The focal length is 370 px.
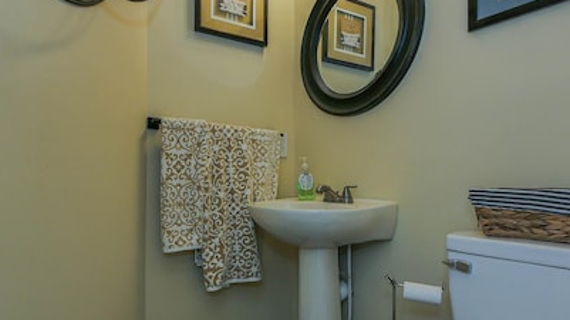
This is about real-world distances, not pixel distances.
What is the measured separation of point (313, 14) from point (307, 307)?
1340 mm

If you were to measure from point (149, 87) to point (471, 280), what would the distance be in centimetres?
129

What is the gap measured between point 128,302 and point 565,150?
4.71ft

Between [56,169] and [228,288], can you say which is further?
[228,288]

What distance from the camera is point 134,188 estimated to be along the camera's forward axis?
53.6 inches

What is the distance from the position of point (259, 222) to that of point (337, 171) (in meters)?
0.49

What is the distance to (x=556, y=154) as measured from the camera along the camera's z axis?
1.11 meters

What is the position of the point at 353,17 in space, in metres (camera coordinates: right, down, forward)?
(0.28, -0.61, 1.73)

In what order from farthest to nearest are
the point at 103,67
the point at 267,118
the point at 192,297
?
the point at 267,118 → the point at 192,297 → the point at 103,67

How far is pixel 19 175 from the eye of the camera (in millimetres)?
827

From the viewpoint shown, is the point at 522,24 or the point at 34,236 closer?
the point at 34,236

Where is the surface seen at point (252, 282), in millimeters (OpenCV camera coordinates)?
(-161, 575, 1701)

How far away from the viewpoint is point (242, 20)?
1.80 m

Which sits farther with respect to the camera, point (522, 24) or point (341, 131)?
point (341, 131)

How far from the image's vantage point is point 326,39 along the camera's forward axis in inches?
72.2

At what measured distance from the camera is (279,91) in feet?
6.40

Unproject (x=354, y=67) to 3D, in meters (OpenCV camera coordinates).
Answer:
(0.28, -0.39, 1.70)

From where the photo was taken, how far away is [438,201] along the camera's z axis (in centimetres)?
135

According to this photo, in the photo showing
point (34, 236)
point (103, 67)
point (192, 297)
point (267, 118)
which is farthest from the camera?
point (267, 118)

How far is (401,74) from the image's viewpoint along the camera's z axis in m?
1.50

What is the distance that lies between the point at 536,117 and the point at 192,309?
4.58ft

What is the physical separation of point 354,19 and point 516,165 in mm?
907

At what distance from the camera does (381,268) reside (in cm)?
151
